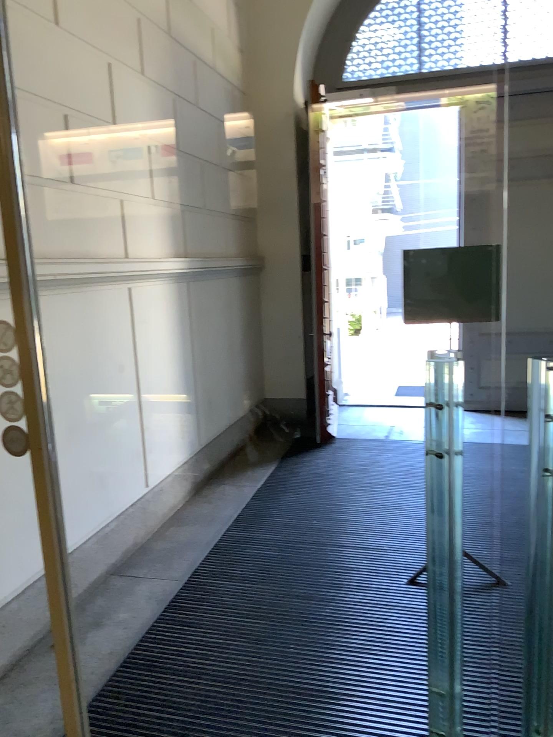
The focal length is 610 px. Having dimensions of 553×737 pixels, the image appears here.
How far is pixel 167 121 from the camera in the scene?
432 cm

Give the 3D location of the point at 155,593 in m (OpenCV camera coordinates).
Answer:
(-0.65, 1.27, 3.34)

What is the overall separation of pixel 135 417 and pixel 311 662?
6.29 ft

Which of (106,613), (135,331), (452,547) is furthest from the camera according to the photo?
(135,331)

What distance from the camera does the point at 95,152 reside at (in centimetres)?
350

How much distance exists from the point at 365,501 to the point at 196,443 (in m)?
1.39

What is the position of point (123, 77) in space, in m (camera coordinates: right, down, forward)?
(-0.95, -1.77, 3.83)

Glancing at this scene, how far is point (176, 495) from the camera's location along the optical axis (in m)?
4.47

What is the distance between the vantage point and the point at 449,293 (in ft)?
10.9

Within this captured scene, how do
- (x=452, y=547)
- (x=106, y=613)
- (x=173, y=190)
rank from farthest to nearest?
1. (x=173, y=190)
2. (x=106, y=613)
3. (x=452, y=547)

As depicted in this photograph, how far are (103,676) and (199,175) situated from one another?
3.58 meters

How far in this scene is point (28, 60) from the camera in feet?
9.73

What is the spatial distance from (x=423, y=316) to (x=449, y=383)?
1.89m

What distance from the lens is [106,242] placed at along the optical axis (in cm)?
364

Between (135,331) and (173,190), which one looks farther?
(173,190)

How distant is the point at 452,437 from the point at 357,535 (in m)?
2.62

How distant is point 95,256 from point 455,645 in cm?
269

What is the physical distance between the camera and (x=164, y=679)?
8.81 feet

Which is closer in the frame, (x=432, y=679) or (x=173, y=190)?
(x=432, y=679)

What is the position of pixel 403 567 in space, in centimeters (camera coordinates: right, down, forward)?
(74, 119, 353)

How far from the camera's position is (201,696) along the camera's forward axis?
2.57m

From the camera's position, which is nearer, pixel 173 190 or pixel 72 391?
pixel 72 391

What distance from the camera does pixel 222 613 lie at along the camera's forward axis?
3.15 metres
